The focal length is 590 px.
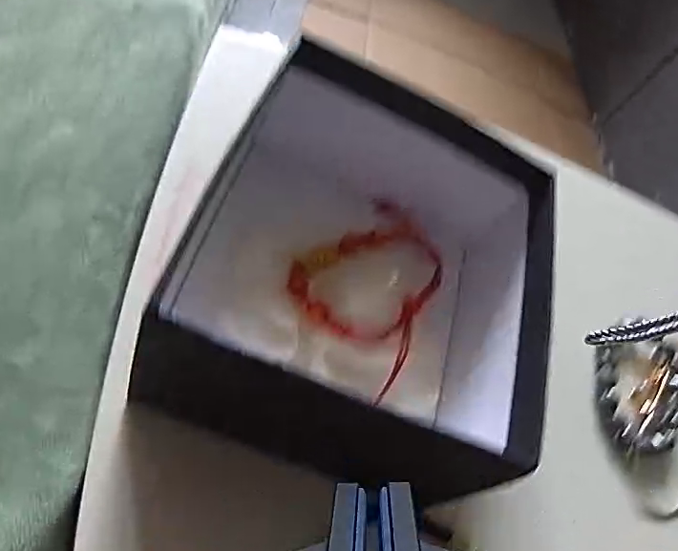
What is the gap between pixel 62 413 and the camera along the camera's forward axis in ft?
0.521

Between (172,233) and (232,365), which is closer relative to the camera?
(232,365)

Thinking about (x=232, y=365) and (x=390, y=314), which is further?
(x=390, y=314)

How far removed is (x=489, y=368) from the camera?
0.186m

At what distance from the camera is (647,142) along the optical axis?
105.4 cm

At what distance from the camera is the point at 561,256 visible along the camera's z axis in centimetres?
27.7

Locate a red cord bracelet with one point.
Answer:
(364, 296)

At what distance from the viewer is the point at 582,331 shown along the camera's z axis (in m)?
0.258

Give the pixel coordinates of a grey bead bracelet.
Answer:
(641, 392)

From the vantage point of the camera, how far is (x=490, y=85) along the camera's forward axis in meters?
1.153

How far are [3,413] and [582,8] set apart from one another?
163.4 centimetres

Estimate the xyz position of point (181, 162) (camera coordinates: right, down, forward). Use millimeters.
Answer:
(-60, -44, 216)

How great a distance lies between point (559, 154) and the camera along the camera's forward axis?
112.5 cm

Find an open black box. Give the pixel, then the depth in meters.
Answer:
[517,344], 0.177 meters

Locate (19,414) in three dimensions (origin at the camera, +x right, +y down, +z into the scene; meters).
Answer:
(-0.095, 0.038, 0.152)

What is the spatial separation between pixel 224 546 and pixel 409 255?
0.127 metres

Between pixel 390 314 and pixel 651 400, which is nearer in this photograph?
pixel 390 314

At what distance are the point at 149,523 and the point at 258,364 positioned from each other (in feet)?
0.222

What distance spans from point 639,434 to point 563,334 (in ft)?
0.190

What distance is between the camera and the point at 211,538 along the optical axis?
15.5 centimetres
